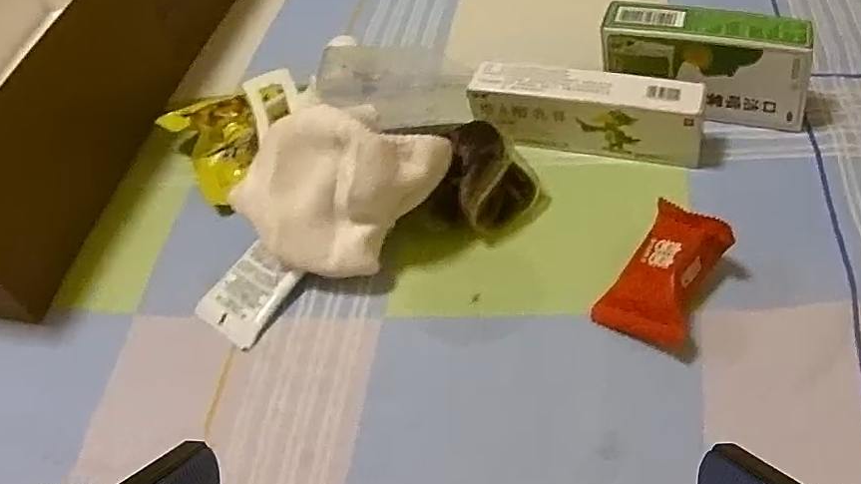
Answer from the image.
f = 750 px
Input: In the picture, would the red packet be moved right or left to get to the white cloth at pixel (x=323, y=191)?
Output: left
Input: Relative to the photo, should the white cloth at pixel (x=323, y=191) be pushed down or up so it arrives at the red packet?
Output: down
Input: Estimate the width of the white cloth at pixel (x=323, y=191): is it above 20 cm? Yes or no?
Output: no
